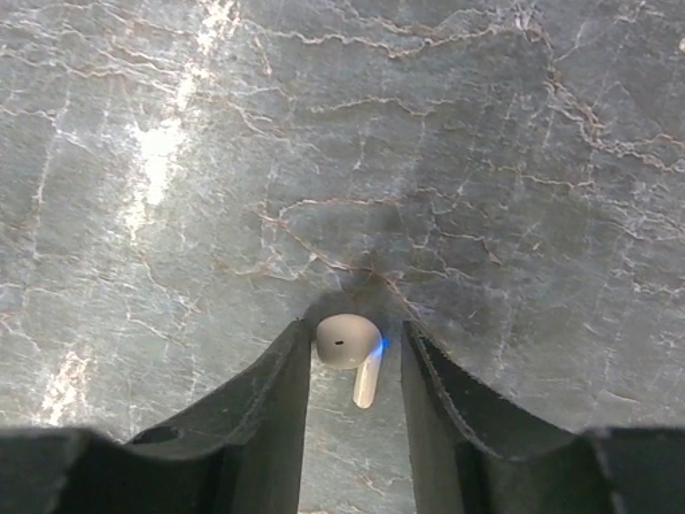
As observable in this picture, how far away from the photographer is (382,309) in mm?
149

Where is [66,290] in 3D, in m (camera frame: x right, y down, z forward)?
(-0.081, 0.010, 0.156)

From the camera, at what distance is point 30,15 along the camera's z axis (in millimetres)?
131

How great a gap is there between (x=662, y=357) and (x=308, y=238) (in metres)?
0.108

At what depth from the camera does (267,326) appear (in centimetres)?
15.4

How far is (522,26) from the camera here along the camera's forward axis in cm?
12.2

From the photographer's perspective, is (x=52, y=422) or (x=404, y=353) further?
(x=52, y=422)

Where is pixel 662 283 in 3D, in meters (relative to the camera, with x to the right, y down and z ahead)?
(0.088, 0.007, 0.140)

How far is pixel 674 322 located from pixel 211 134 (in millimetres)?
137

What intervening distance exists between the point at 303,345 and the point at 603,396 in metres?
0.092

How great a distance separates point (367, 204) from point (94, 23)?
0.266 ft

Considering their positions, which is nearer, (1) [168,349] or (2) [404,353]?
(2) [404,353]

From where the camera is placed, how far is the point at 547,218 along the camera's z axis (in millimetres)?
137

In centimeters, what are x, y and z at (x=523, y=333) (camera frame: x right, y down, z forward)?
(5.2, 2.2, 14.8)

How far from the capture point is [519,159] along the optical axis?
13.2cm

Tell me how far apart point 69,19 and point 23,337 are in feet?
0.309

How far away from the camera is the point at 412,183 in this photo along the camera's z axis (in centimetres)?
13.7

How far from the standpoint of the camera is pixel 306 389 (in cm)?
13.9

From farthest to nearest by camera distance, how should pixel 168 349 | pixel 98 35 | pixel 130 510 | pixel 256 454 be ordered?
pixel 168 349, pixel 98 35, pixel 256 454, pixel 130 510

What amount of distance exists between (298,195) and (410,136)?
0.109 feet

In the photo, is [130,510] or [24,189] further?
[24,189]

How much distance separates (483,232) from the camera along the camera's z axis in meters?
0.139

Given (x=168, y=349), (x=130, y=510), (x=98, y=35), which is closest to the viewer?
(x=130, y=510)
